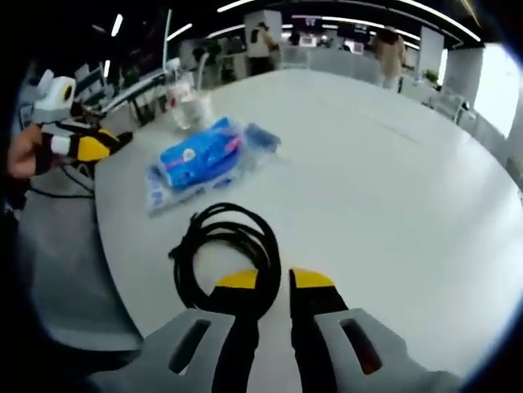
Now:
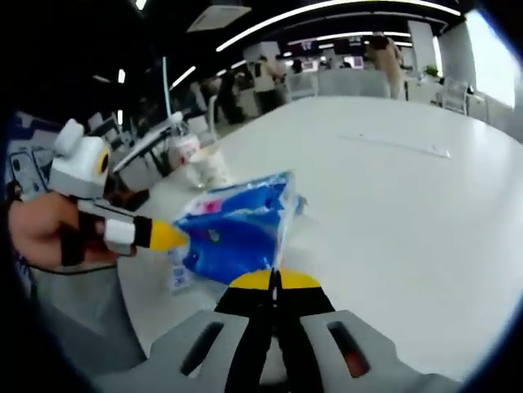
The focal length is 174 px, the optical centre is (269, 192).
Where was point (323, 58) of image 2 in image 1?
[324, 37]
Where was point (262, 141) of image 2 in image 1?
[248, 97]
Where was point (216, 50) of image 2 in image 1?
[218, 10]
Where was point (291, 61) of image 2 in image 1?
[290, 33]
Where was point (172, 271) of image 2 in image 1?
[150, 194]
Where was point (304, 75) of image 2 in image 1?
[300, 49]
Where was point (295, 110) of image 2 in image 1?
[284, 76]
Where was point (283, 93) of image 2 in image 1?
[275, 62]
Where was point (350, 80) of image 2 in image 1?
[346, 63]
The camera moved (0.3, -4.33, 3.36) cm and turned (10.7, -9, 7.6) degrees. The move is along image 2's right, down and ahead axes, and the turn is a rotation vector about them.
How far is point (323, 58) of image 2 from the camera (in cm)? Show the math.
In image 1: (324, 37)
Lens distortion: too large to triangulate
Depth by eye ≈ 252.8 cm
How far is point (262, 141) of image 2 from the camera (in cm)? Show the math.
In image 1: (248, 97)
Lens distortion: too large to triangulate
Depth by eye ≈ 50.3 cm
